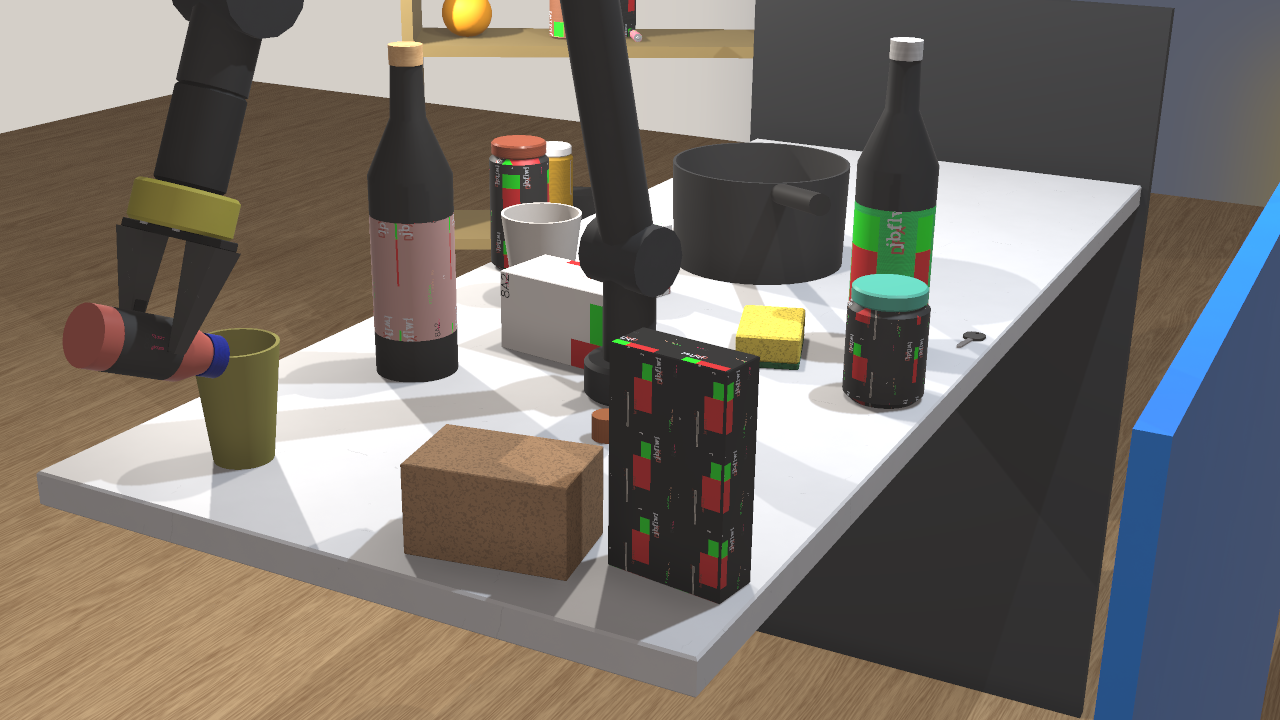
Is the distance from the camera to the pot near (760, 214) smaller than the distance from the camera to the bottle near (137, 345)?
nope
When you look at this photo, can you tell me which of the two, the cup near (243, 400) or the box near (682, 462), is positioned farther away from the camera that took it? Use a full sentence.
Depth comparison of the cup near (243, 400) and the box near (682, 462): the farther is the cup.
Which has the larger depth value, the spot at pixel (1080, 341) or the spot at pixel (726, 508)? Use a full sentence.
Of the two, the spot at pixel (1080, 341) and the spot at pixel (726, 508), the farther is the spot at pixel (1080, 341).
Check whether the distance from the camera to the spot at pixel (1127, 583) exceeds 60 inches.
nope
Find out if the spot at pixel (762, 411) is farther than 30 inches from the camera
yep
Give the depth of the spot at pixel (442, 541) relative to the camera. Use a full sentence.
The distance between the lens and the spot at pixel (442, 541) is 43.5 inches.
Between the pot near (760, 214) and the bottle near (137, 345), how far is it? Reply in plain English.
Straight-line distance, the bottle near (137, 345) to the pot near (760, 214): 32.9 inches.
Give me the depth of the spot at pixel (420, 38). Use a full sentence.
The range from the camera to the spot at pixel (420, 38) is 100.4 inches.
